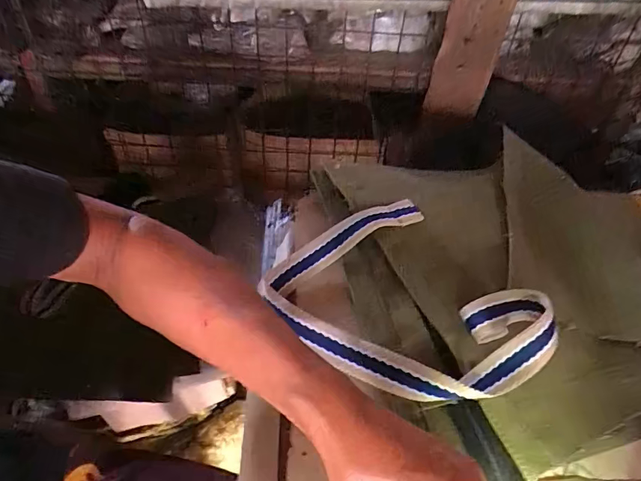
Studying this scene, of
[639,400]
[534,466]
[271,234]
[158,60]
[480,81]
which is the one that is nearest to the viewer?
[534,466]

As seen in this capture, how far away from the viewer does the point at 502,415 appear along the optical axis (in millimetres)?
318

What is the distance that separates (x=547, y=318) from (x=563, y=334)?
0.051 m

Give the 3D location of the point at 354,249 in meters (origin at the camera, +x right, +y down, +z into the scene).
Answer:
(0.033, 0.008, 0.409)

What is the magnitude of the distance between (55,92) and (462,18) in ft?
2.977

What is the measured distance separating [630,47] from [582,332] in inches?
33.21

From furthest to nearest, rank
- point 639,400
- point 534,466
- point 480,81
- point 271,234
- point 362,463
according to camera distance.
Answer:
1. point 480,81
2. point 271,234
3. point 639,400
4. point 534,466
5. point 362,463

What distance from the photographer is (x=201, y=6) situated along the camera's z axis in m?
0.803

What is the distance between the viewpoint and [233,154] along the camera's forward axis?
107.3 centimetres

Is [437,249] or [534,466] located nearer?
[534,466]

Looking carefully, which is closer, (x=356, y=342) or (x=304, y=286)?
(x=356, y=342)

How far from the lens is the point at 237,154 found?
1075 mm

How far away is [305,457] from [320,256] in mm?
180

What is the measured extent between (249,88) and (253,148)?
14.4cm

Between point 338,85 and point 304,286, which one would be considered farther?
point 338,85

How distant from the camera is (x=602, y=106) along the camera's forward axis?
102.6cm

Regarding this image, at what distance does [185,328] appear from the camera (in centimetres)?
29.7

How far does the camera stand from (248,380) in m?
0.273

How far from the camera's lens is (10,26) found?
2.851 feet

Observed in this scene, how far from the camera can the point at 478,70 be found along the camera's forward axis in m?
0.774

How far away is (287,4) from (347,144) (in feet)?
1.178

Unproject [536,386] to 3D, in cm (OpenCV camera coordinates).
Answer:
(17.3, 11.7, 33.7)

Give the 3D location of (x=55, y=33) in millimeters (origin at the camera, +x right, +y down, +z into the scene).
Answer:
(-564, -440, 891)
